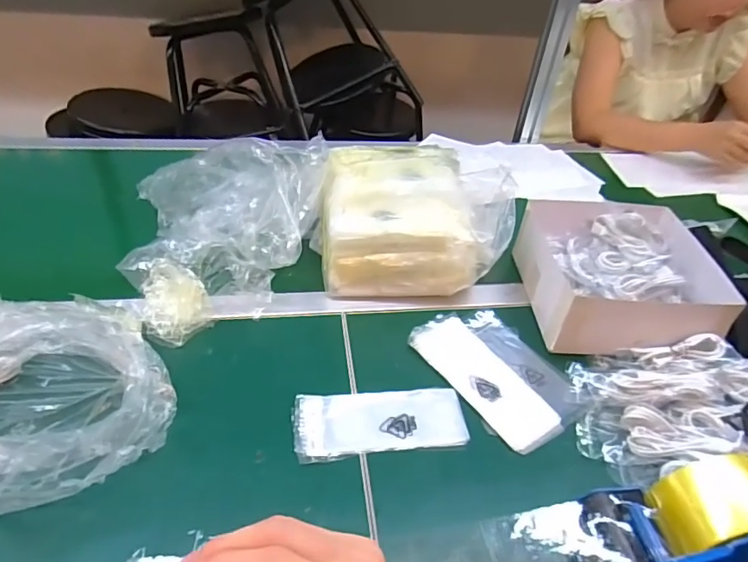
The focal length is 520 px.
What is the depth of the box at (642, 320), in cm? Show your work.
Edges: (527, 297), (742, 297)
True size ≈ 28.2 cm
Apparent size = 742 - 527 = 215 px
Depth = focal length · true size / apparent size = 520 · 28.2 / 215 = 68.2 cm
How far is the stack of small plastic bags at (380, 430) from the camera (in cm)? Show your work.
Edges: (292, 430), (464, 418)
True size ≈ 17.7 cm
Apparent size = √((464 - 292)² + (430 - 418)²) = 172 px
Depth = focal length · true size / apparent size = 520 · 17.7 / 172 = 53.5 cm
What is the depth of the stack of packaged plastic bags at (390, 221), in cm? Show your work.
Edges: (320, 224), (472, 224)
True size ≈ 21.1 cm
Apparent size = 472 - 320 = 152 px
Depth = focal length · true size / apparent size = 520 · 21.1 / 152 = 72.2 cm
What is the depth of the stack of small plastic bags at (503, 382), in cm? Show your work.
Edges: (440, 314), (558, 435)
True size ≈ 19.4 cm
Apparent size = √((558 - 440)² + (435 - 314)²) = 169 px
Depth = focal length · true size / apparent size = 520 · 19.4 / 169 = 59.7 cm
